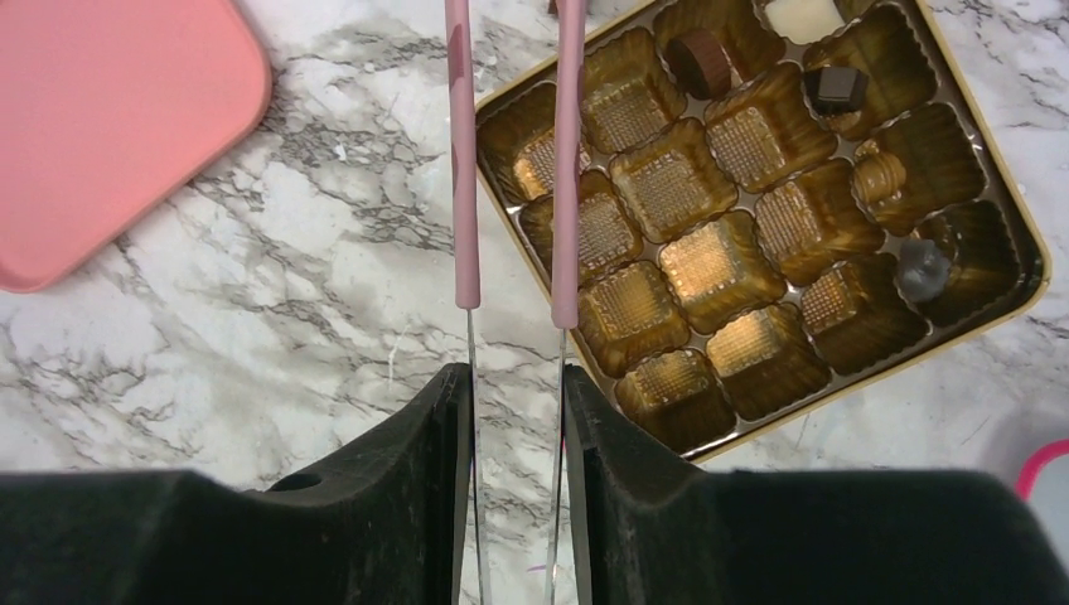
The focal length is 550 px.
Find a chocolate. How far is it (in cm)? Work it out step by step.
Location: (696, 57)
Endpoints: (683, 33), (716, 97)
Span in the image = sqrt((716 - 683)**2 + (97 - 33)**2) = 72 px
Actual span ~ 2.9 cm
Depth = focal length * actual span / span in the image = 550 * 2.9 / 72 = 22.2 cm
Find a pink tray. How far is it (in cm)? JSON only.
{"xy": [135, 76], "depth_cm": 30.3}
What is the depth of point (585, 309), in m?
0.281
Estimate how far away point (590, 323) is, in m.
0.279
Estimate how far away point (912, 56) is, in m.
0.215
